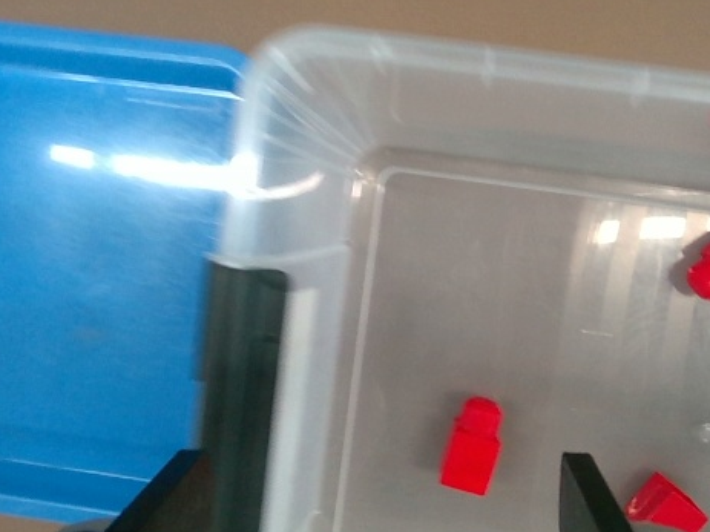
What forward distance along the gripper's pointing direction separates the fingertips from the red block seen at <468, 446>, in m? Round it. 0.21 meters.
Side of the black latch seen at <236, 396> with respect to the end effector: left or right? Left.
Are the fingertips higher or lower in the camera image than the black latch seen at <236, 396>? Lower.
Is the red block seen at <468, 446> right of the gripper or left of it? Right.
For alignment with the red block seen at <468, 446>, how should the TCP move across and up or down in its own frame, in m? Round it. Right by 0.04 meters and down by 0.07 meters.
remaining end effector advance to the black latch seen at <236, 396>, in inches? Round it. 3 inches.
